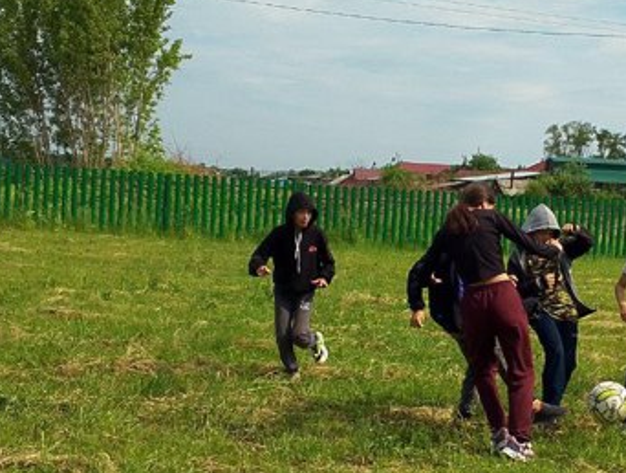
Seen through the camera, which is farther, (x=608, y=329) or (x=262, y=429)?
(x=608, y=329)

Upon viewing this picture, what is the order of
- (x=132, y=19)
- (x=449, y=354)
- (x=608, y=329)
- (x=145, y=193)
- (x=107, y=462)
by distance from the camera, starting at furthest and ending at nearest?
(x=132, y=19) → (x=145, y=193) → (x=608, y=329) → (x=449, y=354) → (x=107, y=462)

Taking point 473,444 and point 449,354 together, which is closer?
point 473,444

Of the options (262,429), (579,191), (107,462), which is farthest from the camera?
(579,191)

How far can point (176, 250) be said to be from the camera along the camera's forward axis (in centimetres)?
2310

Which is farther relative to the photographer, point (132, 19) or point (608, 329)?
point (132, 19)

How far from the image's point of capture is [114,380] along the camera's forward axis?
8806 millimetres

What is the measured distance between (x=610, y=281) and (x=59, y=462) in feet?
51.0

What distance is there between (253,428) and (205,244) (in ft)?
60.2

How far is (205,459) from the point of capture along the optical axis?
21.2 feet

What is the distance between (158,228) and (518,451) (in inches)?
847

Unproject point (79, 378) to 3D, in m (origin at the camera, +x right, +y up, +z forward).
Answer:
(-1.79, -1.11, 8.92)

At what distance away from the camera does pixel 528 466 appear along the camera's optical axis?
6442mm

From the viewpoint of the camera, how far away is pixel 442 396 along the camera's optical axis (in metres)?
8.61

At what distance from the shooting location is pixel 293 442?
6.93m

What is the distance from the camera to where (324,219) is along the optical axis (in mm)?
27728

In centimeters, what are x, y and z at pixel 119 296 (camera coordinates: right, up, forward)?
(-238, -76, 1435)

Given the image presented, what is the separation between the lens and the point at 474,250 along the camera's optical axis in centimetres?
695

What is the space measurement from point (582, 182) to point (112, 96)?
31.8 metres

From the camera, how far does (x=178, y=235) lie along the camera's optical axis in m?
27.1

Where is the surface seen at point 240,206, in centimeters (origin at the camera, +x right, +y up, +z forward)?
(-171, 72, 2763)

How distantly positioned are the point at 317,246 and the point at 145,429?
285cm

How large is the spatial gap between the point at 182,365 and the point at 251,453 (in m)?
3.12
